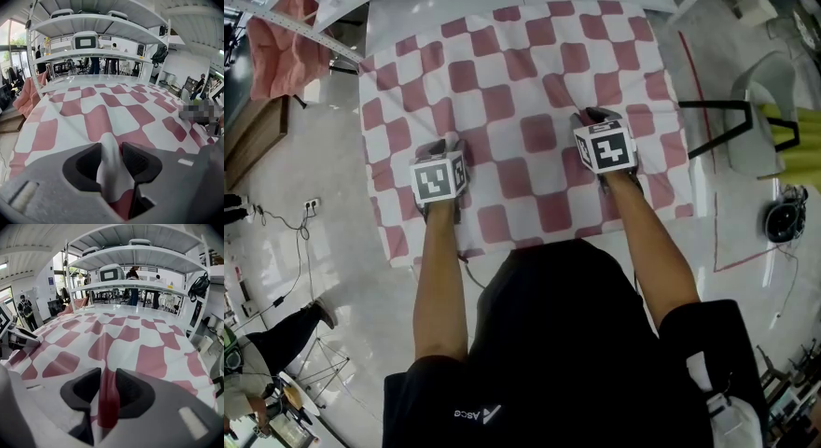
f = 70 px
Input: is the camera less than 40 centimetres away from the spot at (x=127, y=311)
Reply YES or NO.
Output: NO
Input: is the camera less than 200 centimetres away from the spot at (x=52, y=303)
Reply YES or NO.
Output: NO
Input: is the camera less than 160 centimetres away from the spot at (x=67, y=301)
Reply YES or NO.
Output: NO
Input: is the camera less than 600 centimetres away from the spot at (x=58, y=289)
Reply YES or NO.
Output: YES
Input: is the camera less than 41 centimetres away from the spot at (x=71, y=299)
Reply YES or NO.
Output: NO
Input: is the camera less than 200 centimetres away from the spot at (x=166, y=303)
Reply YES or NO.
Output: NO
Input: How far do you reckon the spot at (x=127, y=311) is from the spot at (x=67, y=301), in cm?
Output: 464
